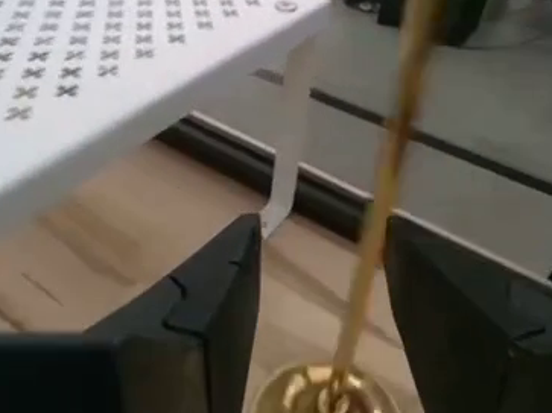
Operator: If I wanted my jaws lined up with the white perforated platform, how far would I slide sideways (cm)?
Robot: 10.3 to the left
Operator: In image space from the wrist cam, does the gripper go up or down toward the tall holder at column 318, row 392?
Robot: down
Operator: How far must the jaws travel forward to reach the level of the white perforated platform (cm)? Leave out the unit.
Robot: 7.9
Operator: Moving forward 6 cm along where it's aimed, does the hand stay short of the tall holder? Write 1 for yes and 0 for no.
Robot: 0
Operator: Up or down in my own frame, to aim at the white perforated platform?
Robot: up
